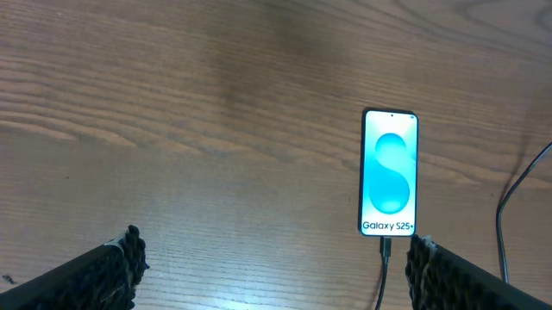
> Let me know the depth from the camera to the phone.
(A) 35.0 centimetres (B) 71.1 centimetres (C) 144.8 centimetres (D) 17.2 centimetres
A
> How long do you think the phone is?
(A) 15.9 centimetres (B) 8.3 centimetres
A
